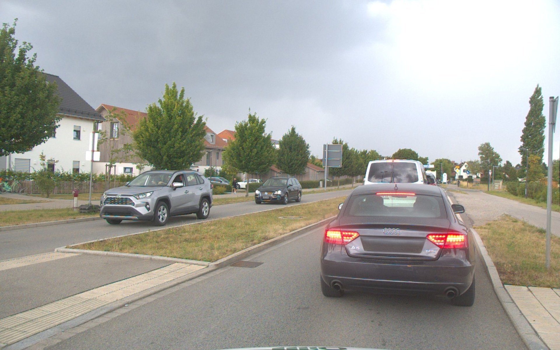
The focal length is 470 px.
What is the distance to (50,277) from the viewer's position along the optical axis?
267 inches

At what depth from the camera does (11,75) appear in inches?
666

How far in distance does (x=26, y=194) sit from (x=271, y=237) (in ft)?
87.2

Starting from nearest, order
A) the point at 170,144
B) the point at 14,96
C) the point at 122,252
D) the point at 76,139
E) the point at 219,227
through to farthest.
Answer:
1. the point at 122,252
2. the point at 219,227
3. the point at 14,96
4. the point at 170,144
5. the point at 76,139

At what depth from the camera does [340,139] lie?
74.0m

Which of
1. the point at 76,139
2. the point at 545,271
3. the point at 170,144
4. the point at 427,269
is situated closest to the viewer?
the point at 427,269

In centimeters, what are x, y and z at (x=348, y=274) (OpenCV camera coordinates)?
(68, 104, 503)

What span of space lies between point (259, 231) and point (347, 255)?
7.08m

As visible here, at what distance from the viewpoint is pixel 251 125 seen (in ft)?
129

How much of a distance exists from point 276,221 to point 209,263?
7.07 meters

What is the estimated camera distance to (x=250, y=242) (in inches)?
397

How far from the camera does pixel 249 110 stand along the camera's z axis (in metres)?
40.5

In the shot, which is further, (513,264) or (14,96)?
(14,96)

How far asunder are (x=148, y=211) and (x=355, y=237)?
9.65 m

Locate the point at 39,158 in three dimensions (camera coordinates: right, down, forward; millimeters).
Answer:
(-19238, -1018, 37010)

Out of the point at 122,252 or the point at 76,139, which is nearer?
the point at 122,252

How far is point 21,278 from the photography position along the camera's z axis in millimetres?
6636

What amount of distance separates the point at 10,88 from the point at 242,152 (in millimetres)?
23124

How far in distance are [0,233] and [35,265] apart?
5772mm

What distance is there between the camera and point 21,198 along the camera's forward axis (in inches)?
1147

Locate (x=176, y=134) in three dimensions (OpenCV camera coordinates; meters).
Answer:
(-6.36, -2.09, 27.78)

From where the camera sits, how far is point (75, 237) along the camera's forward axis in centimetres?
1145
